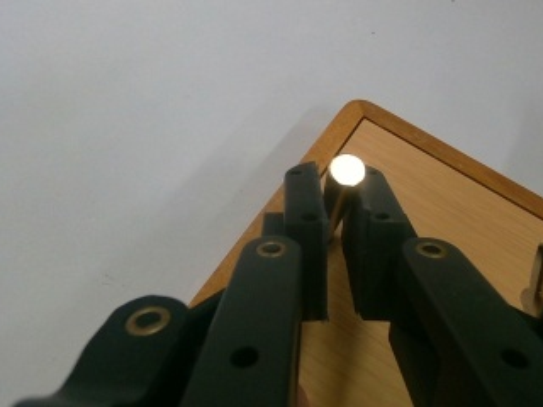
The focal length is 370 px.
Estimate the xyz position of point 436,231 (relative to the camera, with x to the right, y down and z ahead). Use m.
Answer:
(0.050, 0.008, 0.106)

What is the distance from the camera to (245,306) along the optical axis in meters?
0.058

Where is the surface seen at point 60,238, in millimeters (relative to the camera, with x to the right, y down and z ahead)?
(-64, 11, 118)

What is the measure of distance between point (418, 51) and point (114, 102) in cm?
15.5

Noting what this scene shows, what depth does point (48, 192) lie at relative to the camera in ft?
0.405

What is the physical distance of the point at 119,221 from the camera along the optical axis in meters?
0.124

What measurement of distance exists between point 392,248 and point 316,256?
1.6 cm

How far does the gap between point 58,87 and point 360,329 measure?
13.5 cm

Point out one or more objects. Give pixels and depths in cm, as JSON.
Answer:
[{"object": "board", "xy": [489, 229], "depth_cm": 10.6}]

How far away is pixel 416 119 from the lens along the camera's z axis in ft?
0.560

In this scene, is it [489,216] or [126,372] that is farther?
[489,216]

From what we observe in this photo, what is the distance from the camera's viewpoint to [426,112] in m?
0.174

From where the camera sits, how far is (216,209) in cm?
13.3

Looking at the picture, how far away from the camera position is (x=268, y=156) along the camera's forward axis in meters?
0.146

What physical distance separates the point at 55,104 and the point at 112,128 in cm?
2.1

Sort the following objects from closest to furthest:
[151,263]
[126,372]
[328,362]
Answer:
1. [126,372]
2. [328,362]
3. [151,263]

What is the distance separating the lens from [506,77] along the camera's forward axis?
0.662 feet

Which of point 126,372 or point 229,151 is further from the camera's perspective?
point 229,151
